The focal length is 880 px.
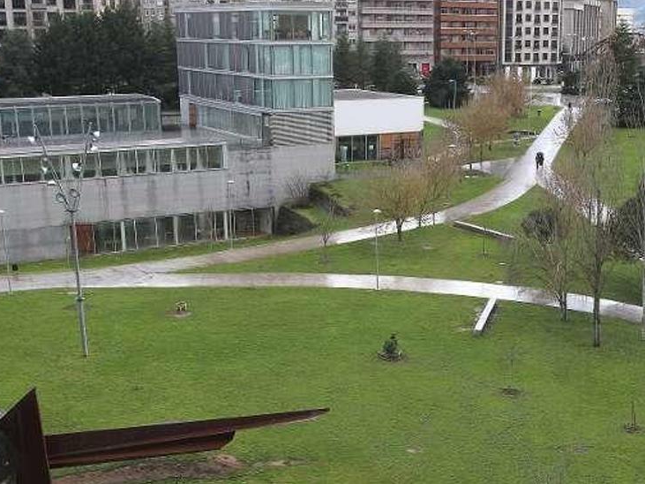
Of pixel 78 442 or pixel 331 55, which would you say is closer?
pixel 78 442

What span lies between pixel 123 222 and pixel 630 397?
2753 centimetres

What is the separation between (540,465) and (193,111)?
4506 cm

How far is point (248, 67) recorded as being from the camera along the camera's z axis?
51.5 metres

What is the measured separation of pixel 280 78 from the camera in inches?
1967

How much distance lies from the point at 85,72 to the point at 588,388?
5506cm

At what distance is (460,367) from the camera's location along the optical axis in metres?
25.2

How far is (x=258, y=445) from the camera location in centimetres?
2042

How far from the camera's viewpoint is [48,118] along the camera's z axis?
178 feet

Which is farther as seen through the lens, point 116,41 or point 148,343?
point 116,41

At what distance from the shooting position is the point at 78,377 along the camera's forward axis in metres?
24.5

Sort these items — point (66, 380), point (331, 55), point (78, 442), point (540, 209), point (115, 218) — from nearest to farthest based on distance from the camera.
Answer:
1. point (78, 442)
2. point (66, 380)
3. point (540, 209)
4. point (115, 218)
5. point (331, 55)

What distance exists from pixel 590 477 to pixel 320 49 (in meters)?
36.6

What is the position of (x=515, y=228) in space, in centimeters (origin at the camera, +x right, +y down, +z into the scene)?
(869, -62, 3949)

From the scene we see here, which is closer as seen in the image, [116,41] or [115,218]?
[115,218]

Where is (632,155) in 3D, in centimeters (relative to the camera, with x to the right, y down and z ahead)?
(2093, -582, 5937)

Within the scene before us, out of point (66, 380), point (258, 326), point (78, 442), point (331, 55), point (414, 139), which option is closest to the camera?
point (78, 442)

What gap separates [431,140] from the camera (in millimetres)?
60207

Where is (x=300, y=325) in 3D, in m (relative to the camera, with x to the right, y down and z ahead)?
(-0.73, 2.74, 28.87)

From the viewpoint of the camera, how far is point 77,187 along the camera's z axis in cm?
4078

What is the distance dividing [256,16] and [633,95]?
3527cm

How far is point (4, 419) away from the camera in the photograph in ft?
50.1

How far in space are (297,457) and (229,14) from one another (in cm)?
3723
